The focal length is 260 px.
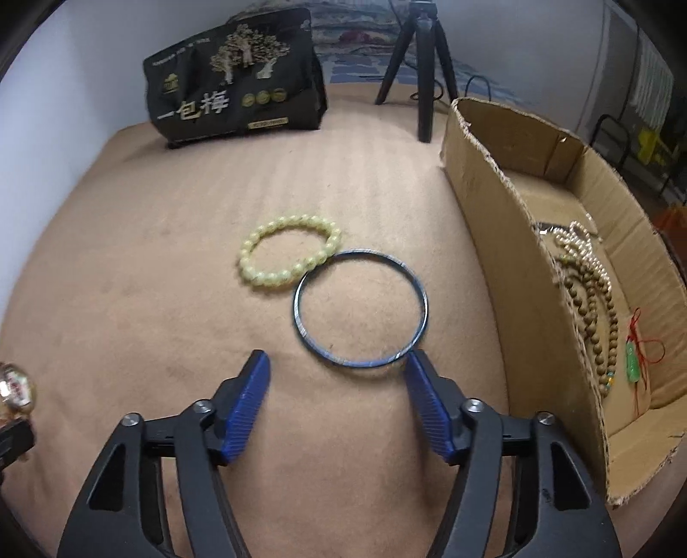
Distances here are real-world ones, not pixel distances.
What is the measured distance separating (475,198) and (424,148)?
0.127 m

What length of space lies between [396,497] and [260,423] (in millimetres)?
70

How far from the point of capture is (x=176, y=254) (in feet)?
0.540

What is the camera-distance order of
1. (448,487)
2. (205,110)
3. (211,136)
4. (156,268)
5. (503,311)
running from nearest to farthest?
(448,487) < (503,311) < (156,268) < (205,110) < (211,136)

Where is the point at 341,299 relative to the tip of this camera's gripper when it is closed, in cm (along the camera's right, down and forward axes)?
(0.1, -2.9, 0.9)

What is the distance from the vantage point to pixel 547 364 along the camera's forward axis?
7.0cm

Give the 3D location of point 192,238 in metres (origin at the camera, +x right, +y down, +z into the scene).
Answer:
(-0.108, -0.034, 0.172)

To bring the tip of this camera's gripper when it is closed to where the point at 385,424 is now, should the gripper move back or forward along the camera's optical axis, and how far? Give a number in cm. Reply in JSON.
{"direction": "back", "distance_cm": 2.5}

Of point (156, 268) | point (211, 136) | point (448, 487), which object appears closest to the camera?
point (448, 487)

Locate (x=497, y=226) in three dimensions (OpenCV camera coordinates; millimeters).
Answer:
(78, -29, 111)

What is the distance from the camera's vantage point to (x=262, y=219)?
177 millimetres

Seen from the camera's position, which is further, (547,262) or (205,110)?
(205,110)

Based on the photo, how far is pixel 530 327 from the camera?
85mm

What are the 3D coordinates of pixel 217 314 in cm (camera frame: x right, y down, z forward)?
(-6.8, 1.6, 13.7)

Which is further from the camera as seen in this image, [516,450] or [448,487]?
[448,487]

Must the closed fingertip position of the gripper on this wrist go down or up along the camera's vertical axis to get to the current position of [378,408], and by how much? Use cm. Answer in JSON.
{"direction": "down", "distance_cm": 1.8}

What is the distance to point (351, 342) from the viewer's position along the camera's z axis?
0.126 m

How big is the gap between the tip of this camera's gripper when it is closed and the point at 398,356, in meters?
0.029

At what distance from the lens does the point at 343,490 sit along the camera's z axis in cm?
8.8

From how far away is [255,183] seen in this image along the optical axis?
203 mm

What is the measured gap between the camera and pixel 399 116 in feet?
0.913

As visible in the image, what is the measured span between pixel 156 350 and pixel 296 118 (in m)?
0.261

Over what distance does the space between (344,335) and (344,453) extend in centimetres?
5.7

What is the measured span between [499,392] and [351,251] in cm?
11.4

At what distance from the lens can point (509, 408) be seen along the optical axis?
99 millimetres

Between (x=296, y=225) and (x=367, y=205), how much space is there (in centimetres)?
5.1
